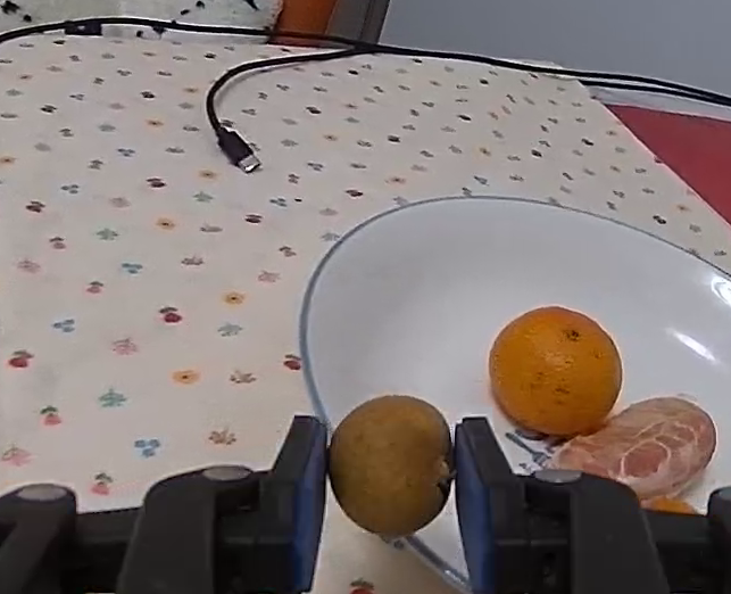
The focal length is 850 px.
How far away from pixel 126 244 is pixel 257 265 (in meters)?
0.050

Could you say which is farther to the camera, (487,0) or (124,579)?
(487,0)

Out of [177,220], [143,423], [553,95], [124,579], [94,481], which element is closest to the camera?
[124,579]

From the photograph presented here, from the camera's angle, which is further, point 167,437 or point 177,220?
point 177,220

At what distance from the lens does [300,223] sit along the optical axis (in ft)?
1.135

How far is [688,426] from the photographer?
253mm

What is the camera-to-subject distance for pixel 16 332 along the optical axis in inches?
10.03

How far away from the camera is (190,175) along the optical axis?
35.7 cm

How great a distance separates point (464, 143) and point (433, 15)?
129.8 cm

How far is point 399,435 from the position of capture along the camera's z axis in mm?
146

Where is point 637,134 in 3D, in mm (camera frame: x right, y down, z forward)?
(184, -108, 545)

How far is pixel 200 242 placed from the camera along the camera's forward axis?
31.9 cm

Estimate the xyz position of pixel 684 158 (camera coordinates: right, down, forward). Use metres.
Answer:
(0.212, -0.090, 0.529)

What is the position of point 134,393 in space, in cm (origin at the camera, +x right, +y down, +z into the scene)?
(-7.0, 3.0, 25.0)

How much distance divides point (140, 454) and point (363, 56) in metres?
0.369

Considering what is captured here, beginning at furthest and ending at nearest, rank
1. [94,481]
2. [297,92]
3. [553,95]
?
1. [553,95]
2. [297,92]
3. [94,481]

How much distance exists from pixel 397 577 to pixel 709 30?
3.353ft

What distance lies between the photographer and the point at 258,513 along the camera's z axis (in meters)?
0.108

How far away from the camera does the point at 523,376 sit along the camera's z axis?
256 mm

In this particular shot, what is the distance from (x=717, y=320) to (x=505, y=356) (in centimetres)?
10.6

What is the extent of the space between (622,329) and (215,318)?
152 millimetres

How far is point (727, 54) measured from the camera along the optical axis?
1.008 metres

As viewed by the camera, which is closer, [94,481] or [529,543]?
[529,543]
